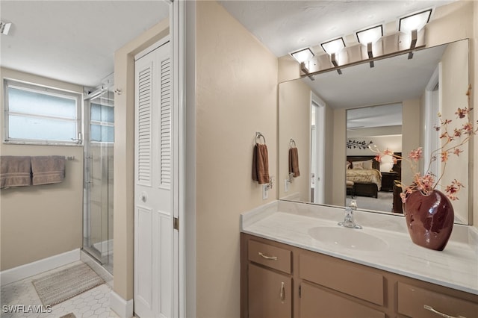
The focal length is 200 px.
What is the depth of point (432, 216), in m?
1.055
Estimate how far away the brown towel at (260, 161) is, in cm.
149.0
